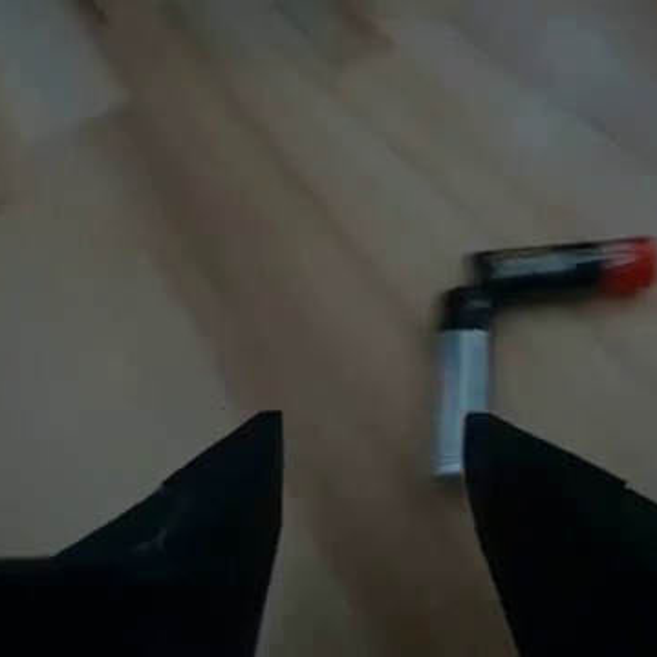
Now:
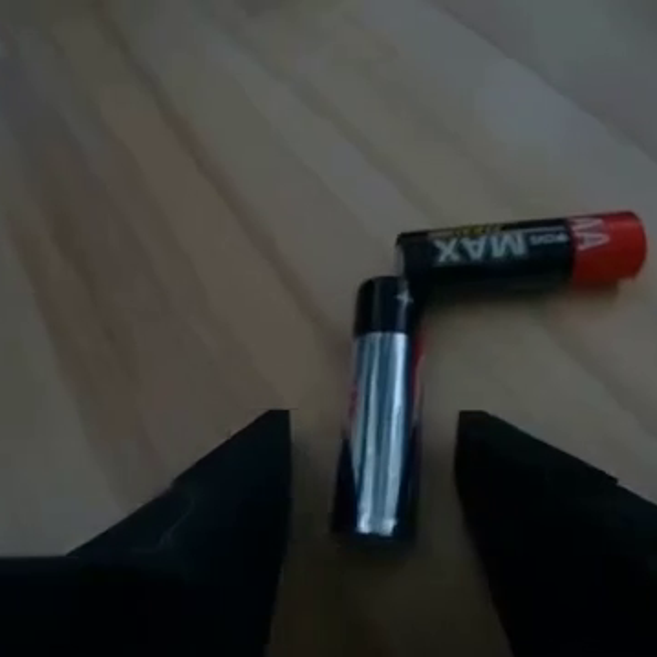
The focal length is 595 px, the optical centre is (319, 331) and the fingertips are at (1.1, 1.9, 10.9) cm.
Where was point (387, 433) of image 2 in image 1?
[469, 402]
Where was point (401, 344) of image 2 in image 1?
[477, 338]
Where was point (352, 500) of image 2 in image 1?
[437, 450]
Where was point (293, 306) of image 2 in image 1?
[388, 308]
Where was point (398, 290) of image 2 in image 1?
[473, 297]
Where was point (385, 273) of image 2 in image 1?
[461, 283]
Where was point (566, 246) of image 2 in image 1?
[595, 265]
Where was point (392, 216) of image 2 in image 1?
[460, 236]
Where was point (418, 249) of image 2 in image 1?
[487, 266]
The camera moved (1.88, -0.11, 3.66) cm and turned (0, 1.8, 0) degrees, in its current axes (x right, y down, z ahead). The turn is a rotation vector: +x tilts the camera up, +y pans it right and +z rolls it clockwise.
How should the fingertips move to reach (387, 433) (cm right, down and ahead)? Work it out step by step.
Match in image 1: (469, 402)
Lens distortion: small
Without the rotation = (469, 402) rotated by (0, -1.8, 0) degrees = (449, 401)
Shift in x = 449 − 387 = 62 px
Pixels from centre = 449 − 319 = 130 px
Depth = (focal length × move right − pixels from centre × move ahead) ÷ shift = (595 × 1.88 − 130 × 3.66) ÷ 62 = (1118.6 − 475.8) ÷ 62 = 642.8 ÷ 62 = 10.4 cm
Right of the camera = (x − centre x) × depth ÷ focal length = (387 − 319) × 10.4 ÷ 595 = 1.2 cm
Down from the camera = (y − centre y) × depth ÷ focal length = (433 − 331) × 10.4 ÷ 595 = 1.8 cm
From the fingertips = (right, down, depth) − fingertips = (1.2, 1.8, 10.4) − (1.1, 1.9, 10.9) = (0.1, -0.1, -0.5) cm
Would closing now pinch that exact spot? yes
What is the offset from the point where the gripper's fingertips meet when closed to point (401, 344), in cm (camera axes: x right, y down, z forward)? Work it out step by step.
Match in image 1: (477, 338)
Lens distortion: small
Without the rotation = (477, 338) rotated by (0, -1.8, 0) degrees = (457, 338)
Shift in x = 457 − 401 = 56 px
Pixels from centre = 457 − 319 = 138 px
Depth = (focal length × move right − pixels from centre × move ahead) ÷ shift = (595 × 1.88 − 138 × 3.66) ÷ 56 = (1118.6 − 505.08) ÷ 56 = 613.52 ÷ 56 = 11.0 cm
Right of the camera = (x − centre x) × depth ÷ focal length = (401 − 319) × 11.0 ÷ 595 = 1.5 cm
Down from the camera = (y − centre y) × depth ÷ focal length = (344 − 331) × 11.0 ÷ 595 = 0.2 cm
From the fingertips = (right, down, depth) − fingertips = (1.5, 0.2, 11.0) − (1.1, 1.9, 10.9) = (0.4, -1.7, 0.1) cm
Would closing now pinch that exact spot? maybe
